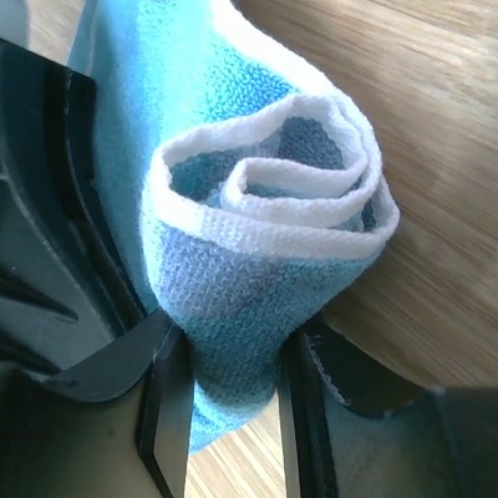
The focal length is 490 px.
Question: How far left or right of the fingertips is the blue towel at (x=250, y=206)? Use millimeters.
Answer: 4mm to the right or so.

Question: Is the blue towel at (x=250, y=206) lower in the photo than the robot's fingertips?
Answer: No.

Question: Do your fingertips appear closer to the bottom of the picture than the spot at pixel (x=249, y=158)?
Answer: Yes.

